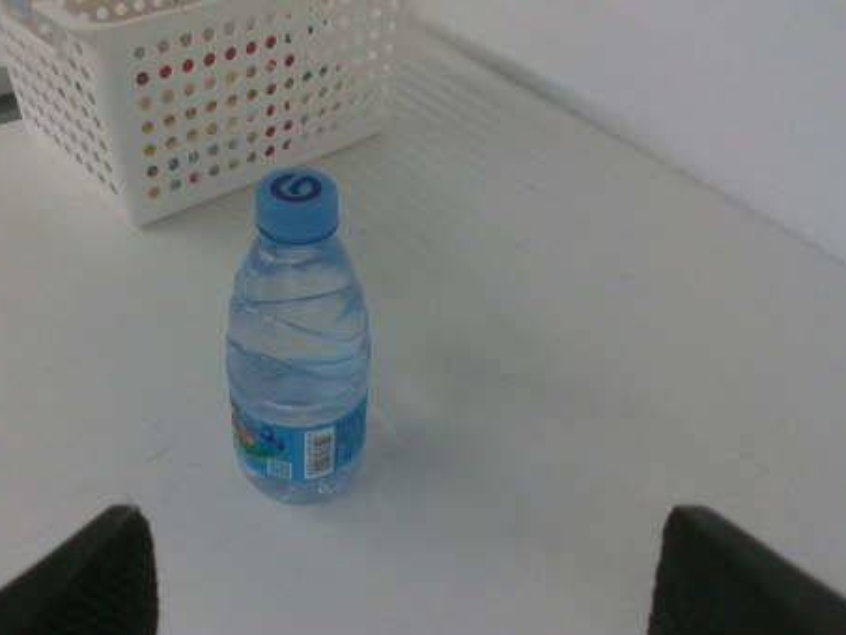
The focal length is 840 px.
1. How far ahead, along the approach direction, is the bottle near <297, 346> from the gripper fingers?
About 0.211 meters along the axis.
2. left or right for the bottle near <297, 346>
I'm going with left.
